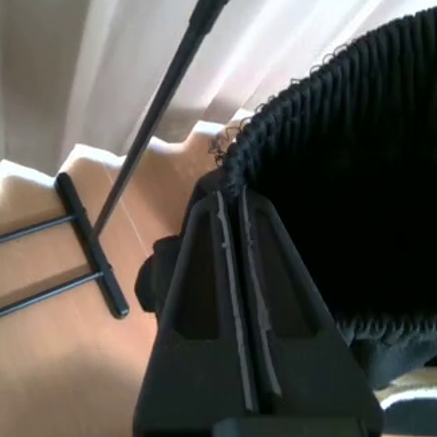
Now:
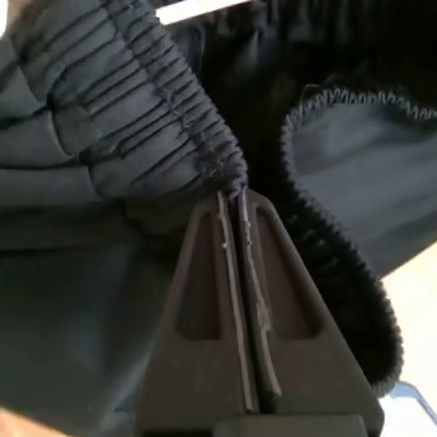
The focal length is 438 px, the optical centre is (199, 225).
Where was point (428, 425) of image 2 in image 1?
out of view
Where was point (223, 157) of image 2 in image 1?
moved
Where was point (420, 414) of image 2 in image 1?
out of view
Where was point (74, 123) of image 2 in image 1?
out of view
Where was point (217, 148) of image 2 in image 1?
moved
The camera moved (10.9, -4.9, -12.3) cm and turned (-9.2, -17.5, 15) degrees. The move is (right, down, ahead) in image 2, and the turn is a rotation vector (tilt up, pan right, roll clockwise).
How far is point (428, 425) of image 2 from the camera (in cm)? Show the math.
Match in image 1: out of view, so can't triangulate
Depth by eye ~ 88.5 cm
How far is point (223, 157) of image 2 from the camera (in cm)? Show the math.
Match in image 1: it moved, so can't triangulate
Depth by eye ~ 13.6 cm
